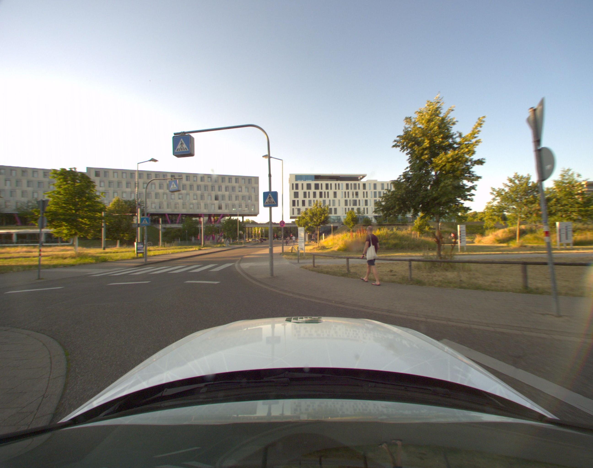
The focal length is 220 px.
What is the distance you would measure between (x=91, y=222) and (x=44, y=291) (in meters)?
16.9

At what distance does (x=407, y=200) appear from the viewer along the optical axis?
921 cm

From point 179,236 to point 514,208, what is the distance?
68.4 meters

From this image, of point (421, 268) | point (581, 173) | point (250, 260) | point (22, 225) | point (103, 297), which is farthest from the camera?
point (22, 225)

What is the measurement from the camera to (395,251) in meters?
18.5

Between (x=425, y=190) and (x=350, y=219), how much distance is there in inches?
1150

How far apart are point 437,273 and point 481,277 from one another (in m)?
1.19

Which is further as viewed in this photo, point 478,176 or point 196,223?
point 196,223

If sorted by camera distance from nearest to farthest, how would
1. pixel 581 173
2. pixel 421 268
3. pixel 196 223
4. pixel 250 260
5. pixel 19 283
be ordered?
pixel 421 268 < pixel 19 283 < pixel 250 260 < pixel 581 173 < pixel 196 223

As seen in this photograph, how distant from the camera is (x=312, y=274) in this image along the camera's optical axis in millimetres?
9145

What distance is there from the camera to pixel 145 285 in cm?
800

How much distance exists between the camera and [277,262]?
43.6ft

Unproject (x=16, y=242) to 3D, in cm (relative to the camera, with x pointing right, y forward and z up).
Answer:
(-7322, 5713, -241)

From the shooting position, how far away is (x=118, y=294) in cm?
677

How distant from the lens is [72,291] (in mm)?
7459

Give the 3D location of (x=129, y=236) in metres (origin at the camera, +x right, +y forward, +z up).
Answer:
(-36.30, 47.00, -0.73)

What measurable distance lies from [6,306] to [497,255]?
22681 mm

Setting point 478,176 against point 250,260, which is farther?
point 250,260

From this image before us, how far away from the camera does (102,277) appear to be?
1056 centimetres

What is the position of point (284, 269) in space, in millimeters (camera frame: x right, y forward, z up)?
(-788, 10475, -1740)

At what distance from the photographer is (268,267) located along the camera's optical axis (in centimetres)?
1172

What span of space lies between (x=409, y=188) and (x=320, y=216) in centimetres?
1492

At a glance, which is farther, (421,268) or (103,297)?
(421,268)
